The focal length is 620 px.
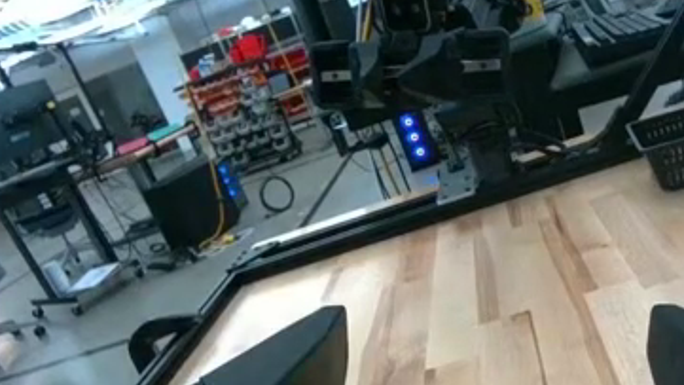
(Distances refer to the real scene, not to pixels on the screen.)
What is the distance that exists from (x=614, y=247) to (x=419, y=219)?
29.6 cm

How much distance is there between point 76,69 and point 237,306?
15.567 feet

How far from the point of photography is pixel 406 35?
574 millimetres

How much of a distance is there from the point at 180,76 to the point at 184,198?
38.83 inches

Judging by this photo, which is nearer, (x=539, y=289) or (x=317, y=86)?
(x=539, y=289)

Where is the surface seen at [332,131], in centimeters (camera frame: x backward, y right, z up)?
(-123.3, -1.4, 11.8)

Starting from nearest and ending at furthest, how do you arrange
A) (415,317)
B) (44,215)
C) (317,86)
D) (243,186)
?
(415,317) → (317,86) → (44,215) → (243,186)

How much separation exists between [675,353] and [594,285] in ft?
1.340

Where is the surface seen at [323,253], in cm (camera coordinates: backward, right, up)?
(-80.4, -2.1, -7.9)

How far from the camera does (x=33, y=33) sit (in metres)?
5.026

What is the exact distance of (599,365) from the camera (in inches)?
14.60

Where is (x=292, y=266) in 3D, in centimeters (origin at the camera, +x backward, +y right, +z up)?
(-81.3, -6.0, -9.6)

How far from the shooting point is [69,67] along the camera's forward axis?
473.4 cm

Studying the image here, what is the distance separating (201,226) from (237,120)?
0.971 meters

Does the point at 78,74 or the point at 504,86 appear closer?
the point at 504,86

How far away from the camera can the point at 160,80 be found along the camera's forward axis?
17.019 feet

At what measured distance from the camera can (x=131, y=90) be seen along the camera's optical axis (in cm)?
513.8

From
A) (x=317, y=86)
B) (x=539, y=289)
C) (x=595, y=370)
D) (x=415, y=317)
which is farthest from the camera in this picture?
(x=317, y=86)

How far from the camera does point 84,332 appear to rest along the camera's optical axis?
13.779 feet

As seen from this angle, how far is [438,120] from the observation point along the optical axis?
72.2 centimetres

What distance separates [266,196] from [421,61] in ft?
16.624

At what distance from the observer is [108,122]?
5128mm

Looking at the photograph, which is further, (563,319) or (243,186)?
(243,186)
